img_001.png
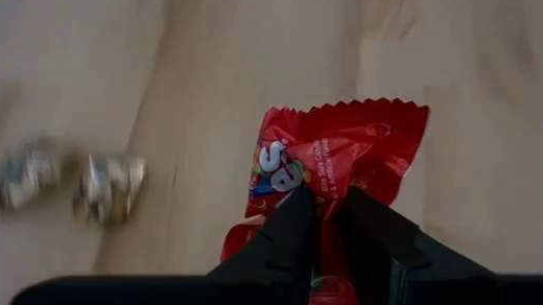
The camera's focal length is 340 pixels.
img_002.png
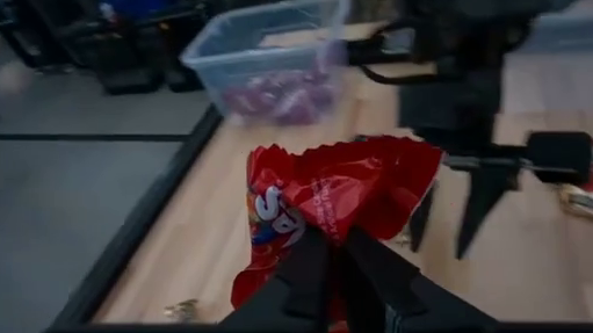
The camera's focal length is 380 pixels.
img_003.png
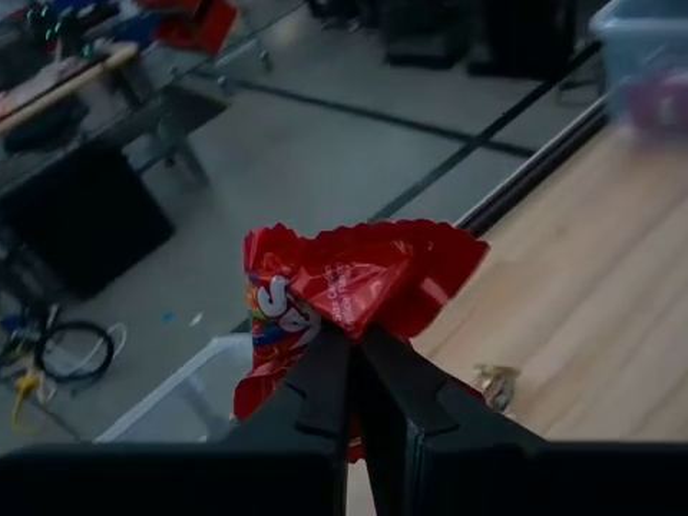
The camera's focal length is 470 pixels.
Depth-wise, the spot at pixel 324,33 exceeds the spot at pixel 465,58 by 1293 millimeters.
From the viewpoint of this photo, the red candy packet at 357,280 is 105 millimeters away.
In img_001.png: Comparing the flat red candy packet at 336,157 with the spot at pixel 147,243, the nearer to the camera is the flat red candy packet at 336,157.
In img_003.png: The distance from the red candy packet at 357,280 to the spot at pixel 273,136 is 3018 millimeters.
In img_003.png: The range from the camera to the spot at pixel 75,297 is 2294 millimeters.
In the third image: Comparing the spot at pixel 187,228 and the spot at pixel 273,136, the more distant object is the spot at pixel 273,136.
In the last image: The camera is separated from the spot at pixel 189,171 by 2831 millimeters.
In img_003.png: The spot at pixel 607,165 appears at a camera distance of 564 millimeters.
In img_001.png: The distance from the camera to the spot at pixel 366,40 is 243 millimeters.
